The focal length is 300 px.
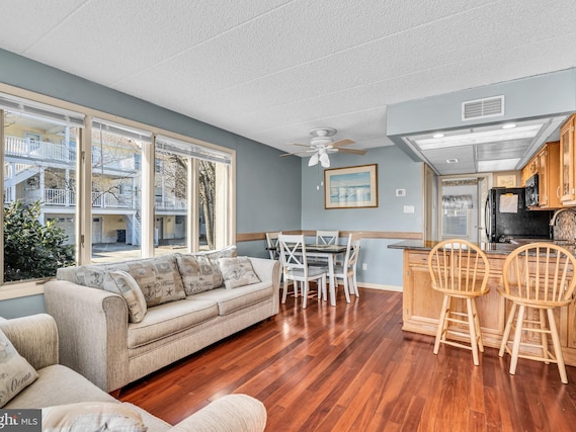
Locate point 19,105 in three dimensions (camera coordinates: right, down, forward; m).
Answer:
(-2.05, -0.84, 2.37)

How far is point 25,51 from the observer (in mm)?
2300

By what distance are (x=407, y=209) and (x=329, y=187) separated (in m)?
1.46

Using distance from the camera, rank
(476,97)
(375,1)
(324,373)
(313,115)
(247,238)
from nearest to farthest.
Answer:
(375,1), (324,373), (476,97), (313,115), (247,238)

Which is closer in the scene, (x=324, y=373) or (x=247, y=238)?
(x=324, y=373)

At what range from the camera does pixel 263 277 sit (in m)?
3.53

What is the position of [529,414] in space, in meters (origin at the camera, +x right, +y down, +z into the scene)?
(1.46, 1.19, 1.78)

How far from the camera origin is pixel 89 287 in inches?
89.2

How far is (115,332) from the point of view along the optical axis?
2010 mm

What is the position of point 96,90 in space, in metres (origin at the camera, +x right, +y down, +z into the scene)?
(-1.75, -1.15, 2.83)

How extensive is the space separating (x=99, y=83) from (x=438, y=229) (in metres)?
6.16

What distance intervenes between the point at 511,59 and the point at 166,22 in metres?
2.46

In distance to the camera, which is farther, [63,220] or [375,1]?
[63,220]

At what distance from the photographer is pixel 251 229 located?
4.70 m

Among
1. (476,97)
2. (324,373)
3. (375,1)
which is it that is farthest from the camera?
(476,97)

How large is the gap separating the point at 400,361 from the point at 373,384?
468mm

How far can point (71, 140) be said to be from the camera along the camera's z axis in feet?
8.99

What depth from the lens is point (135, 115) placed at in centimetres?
315

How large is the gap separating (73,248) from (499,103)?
3.97m

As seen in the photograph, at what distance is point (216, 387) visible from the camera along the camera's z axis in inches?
83.9

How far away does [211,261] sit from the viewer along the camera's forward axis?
11.3ft

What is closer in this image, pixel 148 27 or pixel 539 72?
pixel 148 27

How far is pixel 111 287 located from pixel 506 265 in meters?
2.97
